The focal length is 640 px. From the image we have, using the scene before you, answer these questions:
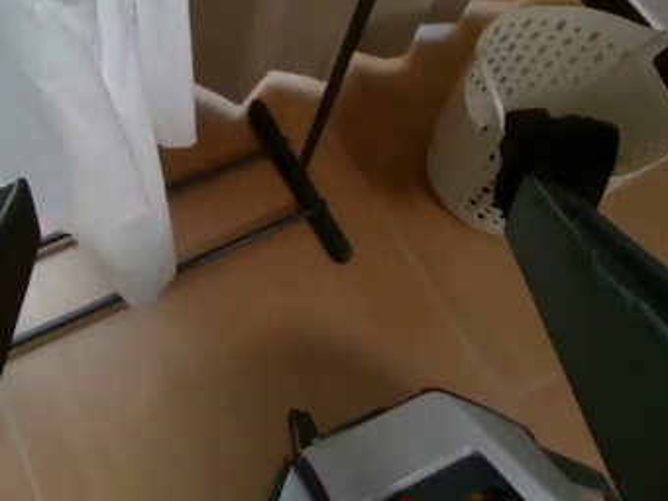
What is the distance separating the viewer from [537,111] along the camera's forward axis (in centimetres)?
110.6

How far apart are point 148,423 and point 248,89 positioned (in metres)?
0.708

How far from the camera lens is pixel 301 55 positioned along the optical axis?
1397 mm

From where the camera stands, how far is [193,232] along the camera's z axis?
128.2 cm

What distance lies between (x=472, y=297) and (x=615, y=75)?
1.715 ft

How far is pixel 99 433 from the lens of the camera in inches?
43.70

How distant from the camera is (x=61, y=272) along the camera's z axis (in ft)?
3.891

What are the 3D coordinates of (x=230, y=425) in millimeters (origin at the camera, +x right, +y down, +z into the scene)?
(-189, 320, 1170)

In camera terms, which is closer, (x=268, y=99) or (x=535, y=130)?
(x=535, y=130)

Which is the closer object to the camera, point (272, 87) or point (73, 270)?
point (73, 270)

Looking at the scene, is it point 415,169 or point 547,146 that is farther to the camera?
point 415,169

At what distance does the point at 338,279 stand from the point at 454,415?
1.327 ft

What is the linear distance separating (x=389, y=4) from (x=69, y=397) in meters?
1.022

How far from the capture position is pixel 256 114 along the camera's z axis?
138.9 cm

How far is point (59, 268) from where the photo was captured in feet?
3.892

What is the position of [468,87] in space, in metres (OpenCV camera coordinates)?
(0.238, -0.293, 1.187)

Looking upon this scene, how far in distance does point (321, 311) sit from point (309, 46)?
563 millimetres

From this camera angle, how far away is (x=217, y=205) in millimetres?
1317

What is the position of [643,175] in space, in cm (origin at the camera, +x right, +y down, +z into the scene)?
(70.5, -17.5, 159.1)

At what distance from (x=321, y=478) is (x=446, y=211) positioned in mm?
705

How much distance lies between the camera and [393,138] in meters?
1.478
